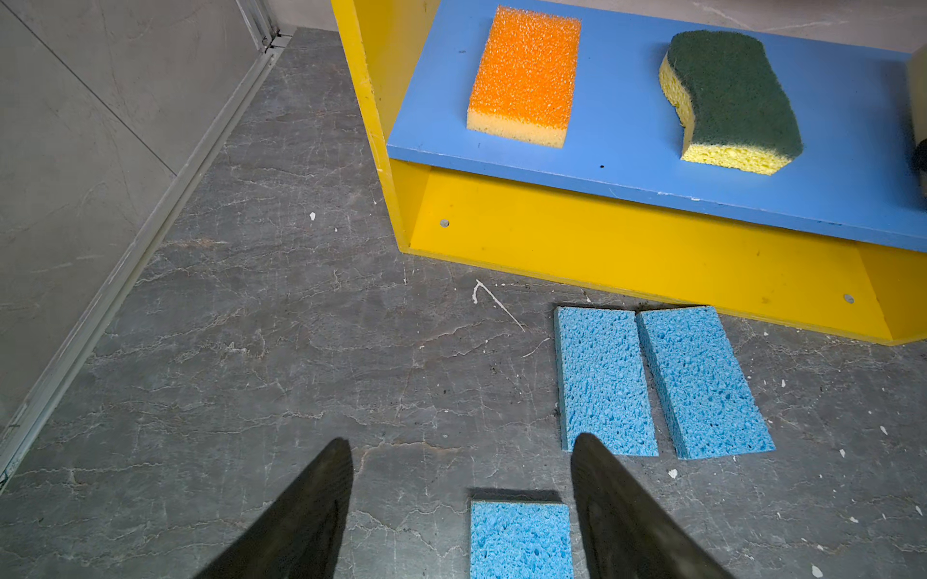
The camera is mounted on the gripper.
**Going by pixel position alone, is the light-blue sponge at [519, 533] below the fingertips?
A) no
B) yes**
B)

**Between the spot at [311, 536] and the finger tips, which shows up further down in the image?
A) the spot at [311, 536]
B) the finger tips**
A)

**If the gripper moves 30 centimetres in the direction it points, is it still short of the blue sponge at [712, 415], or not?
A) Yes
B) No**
B)

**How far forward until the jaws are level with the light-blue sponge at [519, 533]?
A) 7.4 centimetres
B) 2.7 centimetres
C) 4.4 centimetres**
A)

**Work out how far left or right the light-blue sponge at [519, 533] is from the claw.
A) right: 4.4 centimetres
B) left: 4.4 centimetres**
A)

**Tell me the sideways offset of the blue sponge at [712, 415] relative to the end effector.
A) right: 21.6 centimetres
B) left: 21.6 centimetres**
A)

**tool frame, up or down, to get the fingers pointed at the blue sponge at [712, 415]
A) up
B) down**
B)

